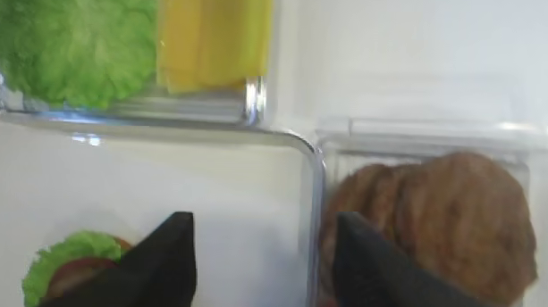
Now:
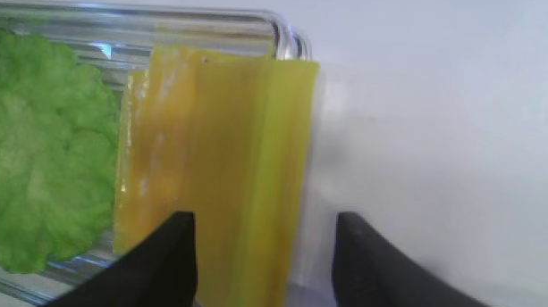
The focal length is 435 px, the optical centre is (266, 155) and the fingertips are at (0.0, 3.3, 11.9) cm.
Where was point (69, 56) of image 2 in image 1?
out of view
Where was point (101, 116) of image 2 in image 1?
out of view
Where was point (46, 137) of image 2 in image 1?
[105, 18]
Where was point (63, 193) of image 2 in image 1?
[119, 54]
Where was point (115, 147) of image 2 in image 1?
[153, 19]
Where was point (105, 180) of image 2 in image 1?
[147, 42]
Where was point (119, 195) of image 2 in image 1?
[159, 49]
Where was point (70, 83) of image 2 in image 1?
out of view
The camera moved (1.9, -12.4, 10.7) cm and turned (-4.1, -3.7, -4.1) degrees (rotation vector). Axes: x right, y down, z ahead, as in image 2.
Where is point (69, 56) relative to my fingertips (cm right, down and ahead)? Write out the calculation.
Same point in image 1: out of view, so can't triangulate
Depth by eye ≈ 21.0 cm
Right of the camera = (x - centre x) · depth / focal length = (69 - 266) · 21.0 / 435 = -9.5 cm
Down from the camera = (y - centre y) · depth / focal length = (56 - 155) · 21.0 / 435 = -4.8 cm
From the fingertips = (right, down, depth) - fingertips = (-9.5, -4.8, 21.0) - (0.0, 3.3, 11.9) = (-9.5, -8.1, 9.1) cm
Between the fingers? no
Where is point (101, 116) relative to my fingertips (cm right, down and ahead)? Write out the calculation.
Same point in image 1: out of view, so can't triangulate
Depth by eye ≈ 21.0 cm
Right of the camera = (x - centre x) · depth / focal length = (101 - 266) · 21.0 / 435 = -8.0 cm
Down from the camera = (y - centre y) · depth / focal length = (116 - 155) · 21.0 / 435 = -1.9 cm
From the fingertips = (right, down, depth) - fingertips = (-8.0, -1.9, 21.0) - (0.0, 3.3, 11.9) = (-8.0, -5.2, 9.1) cm
Between the fingers? no
